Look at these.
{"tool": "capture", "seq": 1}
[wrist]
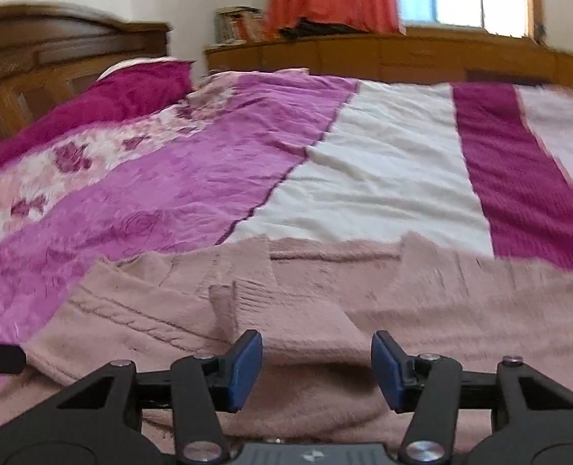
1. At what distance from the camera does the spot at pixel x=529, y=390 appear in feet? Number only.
0.2
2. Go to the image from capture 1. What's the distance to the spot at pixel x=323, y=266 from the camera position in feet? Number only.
1.2
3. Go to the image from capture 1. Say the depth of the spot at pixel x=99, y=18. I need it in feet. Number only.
4.7
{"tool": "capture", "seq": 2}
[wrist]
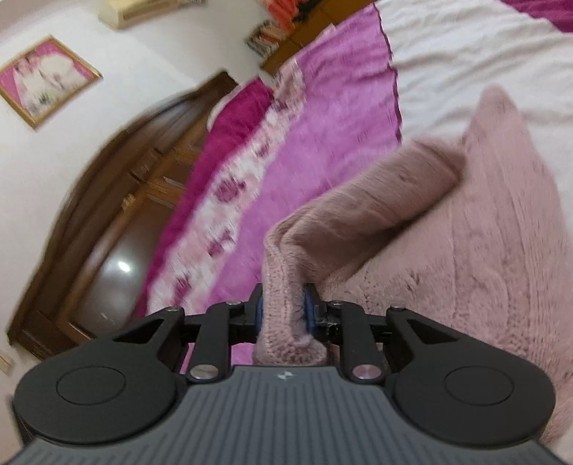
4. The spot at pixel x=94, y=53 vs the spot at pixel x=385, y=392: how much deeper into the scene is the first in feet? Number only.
3.8
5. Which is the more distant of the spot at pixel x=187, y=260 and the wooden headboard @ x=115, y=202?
wooden headboard @ x=115, y=202
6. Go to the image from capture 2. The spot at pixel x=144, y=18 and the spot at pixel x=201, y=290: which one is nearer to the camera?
spot at pixel x=201, y=290
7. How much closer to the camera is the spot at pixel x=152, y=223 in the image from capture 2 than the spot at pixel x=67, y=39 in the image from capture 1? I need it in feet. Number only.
0.6
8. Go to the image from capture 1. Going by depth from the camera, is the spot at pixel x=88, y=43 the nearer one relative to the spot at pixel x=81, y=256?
Nope
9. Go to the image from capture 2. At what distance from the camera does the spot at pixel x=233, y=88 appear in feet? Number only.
6.1
